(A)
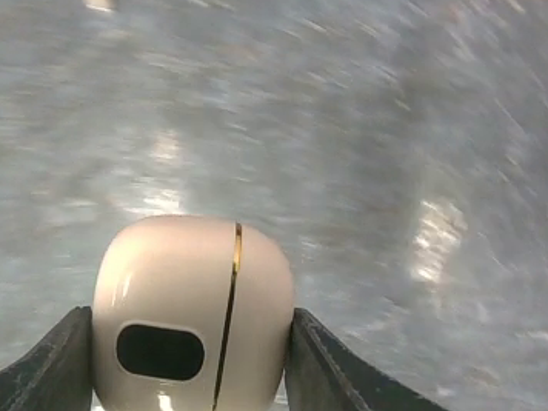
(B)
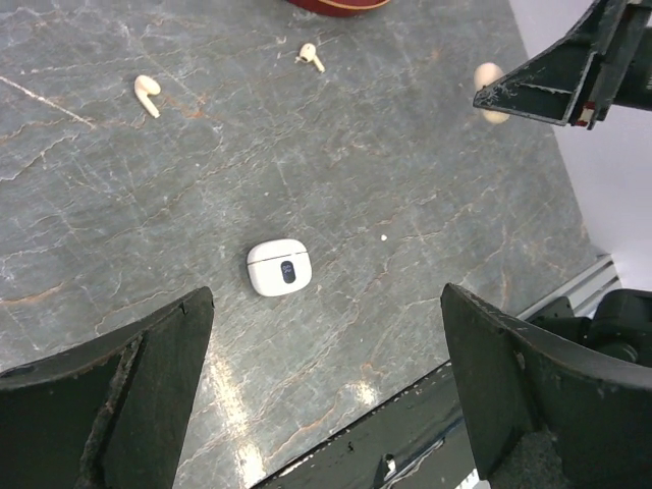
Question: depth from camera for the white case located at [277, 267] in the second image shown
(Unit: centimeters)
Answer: 32.0 centimeters

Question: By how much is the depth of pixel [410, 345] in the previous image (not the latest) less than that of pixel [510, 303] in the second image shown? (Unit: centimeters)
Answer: 27.2 centimeters

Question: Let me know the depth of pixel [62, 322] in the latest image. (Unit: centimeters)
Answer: 25.4 centimeters

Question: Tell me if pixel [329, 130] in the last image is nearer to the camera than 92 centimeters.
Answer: yes

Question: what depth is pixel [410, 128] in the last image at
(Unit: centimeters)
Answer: 48.0 centimeters

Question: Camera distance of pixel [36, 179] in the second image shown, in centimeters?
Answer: 26.1 centimeters

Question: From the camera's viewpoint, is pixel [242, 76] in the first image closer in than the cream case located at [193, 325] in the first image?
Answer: no

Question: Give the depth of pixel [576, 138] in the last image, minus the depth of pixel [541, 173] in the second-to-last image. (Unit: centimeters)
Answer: 45.5 centimeters

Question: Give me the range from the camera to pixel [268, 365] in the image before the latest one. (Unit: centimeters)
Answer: 12.9 centimeters

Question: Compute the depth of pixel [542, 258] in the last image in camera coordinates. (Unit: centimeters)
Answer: 58.9 centimeters

